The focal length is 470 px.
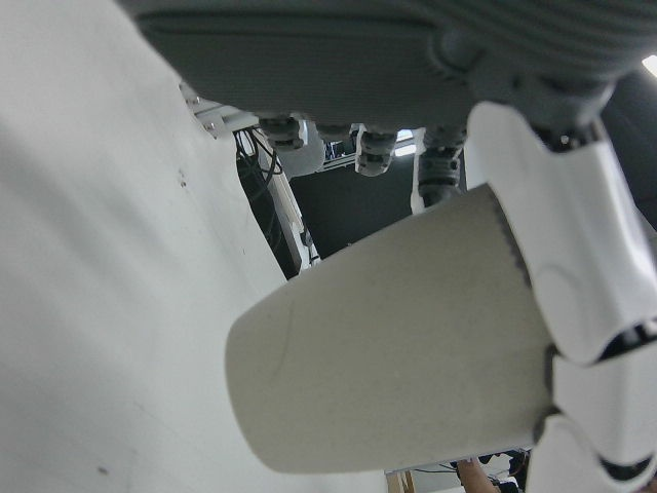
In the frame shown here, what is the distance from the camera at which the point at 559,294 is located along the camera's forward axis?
0.254 feet

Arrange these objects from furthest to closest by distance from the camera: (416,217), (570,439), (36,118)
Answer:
(36,118) > (416,217) > (570,439)

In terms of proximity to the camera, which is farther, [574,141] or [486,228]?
[486,228]

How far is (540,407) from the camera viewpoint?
0.318ft

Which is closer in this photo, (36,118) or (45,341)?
(45,341)

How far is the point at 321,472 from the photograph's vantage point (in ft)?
0.384

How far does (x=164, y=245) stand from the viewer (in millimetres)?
365

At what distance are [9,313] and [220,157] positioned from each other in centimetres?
39.1

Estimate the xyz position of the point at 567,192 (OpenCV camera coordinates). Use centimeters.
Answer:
(3.6, -0.8, 7.2)

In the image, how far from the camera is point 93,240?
275 mm

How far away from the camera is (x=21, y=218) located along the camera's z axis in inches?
8.80

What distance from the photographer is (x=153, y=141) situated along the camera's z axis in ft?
1.293

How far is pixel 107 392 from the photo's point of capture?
0.832ft

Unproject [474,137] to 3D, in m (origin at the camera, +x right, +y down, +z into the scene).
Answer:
(0.026, -0.020, 0.086)

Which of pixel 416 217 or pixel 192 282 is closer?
pixel 416 217

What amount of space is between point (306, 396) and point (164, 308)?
0.820 ft

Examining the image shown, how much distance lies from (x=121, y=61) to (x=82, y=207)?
0.522 ft

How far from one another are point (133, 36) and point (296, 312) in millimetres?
384

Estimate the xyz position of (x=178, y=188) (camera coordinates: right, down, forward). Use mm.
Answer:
(-135, -50, 421)

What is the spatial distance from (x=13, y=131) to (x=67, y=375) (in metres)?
0.123

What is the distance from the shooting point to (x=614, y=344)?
75 mm

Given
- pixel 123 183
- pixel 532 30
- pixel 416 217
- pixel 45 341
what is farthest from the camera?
pixel 123 183
